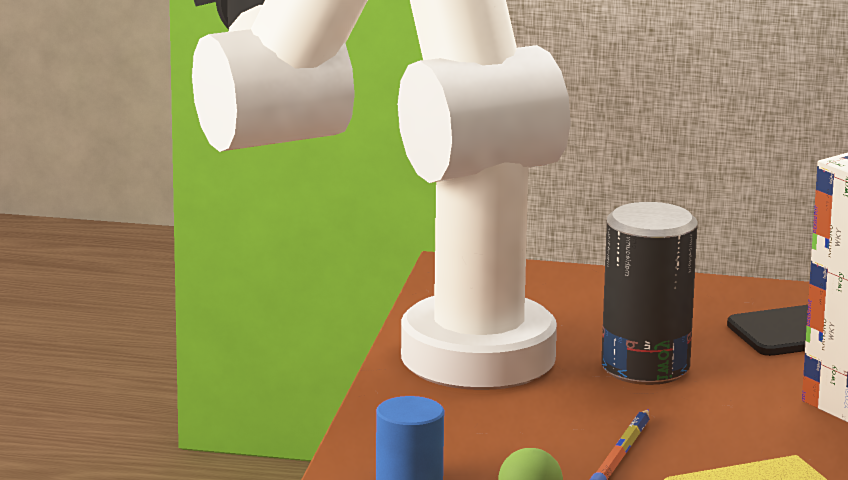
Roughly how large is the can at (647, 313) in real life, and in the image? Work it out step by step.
Physical size ≈ 13.3 cm
Endpoints: (645, 384), (652, 202)
Size in pixels = √((652 − 645)² + (384 − 202)²) = 182 px
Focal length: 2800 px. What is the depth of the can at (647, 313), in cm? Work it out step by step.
Depth = focal length × physical size / size in pixels = 2800 × 13.3 / 182 = 204.6 cm
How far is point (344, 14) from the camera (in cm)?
207.1
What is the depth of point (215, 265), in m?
3.604
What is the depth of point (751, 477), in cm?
181.9
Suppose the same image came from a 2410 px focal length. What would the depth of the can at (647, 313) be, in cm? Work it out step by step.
Depth = focal length × physical size / size in pixels = 2410 × 13.3 / 182 = 176.1 cm
